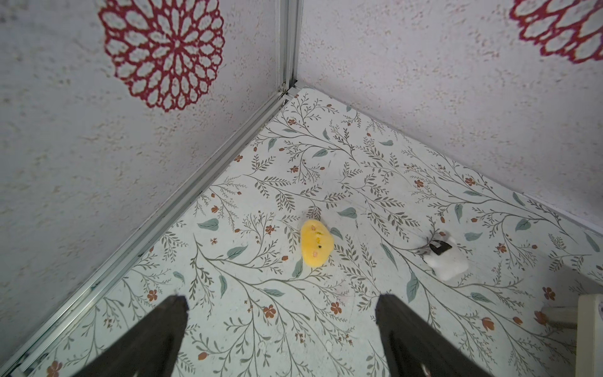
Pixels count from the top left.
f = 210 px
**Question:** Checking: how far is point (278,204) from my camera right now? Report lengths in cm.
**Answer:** Depth: 35.0 centimeters.

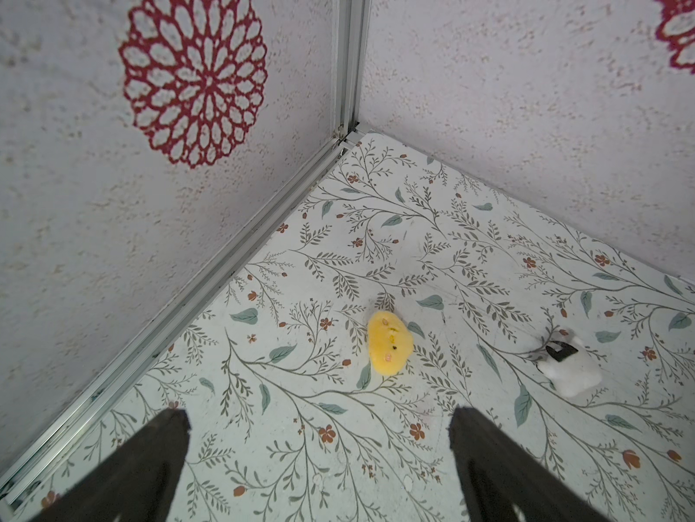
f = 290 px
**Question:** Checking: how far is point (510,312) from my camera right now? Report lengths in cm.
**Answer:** Depth: 36.2 centimeters.

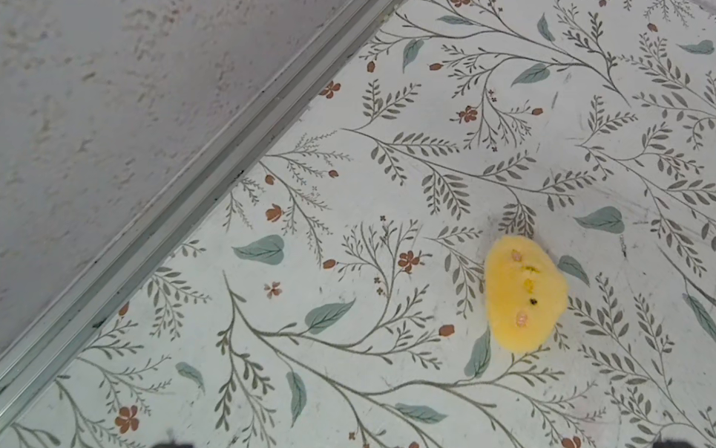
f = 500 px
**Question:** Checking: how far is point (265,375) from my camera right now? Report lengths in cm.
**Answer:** Depth: 30.8 centimeters.

